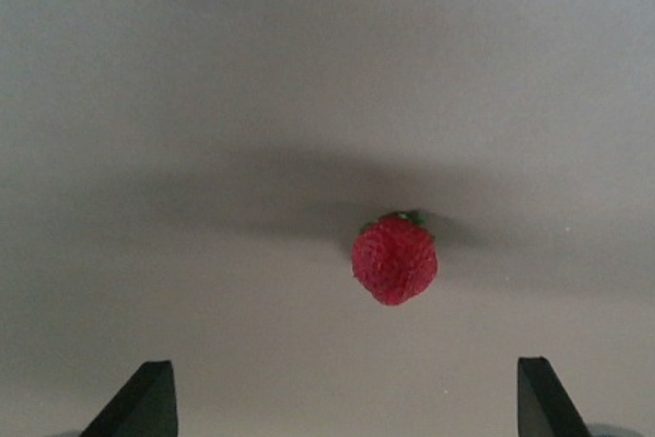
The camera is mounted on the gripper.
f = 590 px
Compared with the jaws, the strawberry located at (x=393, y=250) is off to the right.
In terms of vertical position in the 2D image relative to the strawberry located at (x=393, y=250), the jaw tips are further down.
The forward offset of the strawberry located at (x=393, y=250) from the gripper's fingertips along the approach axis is 1.8 in.
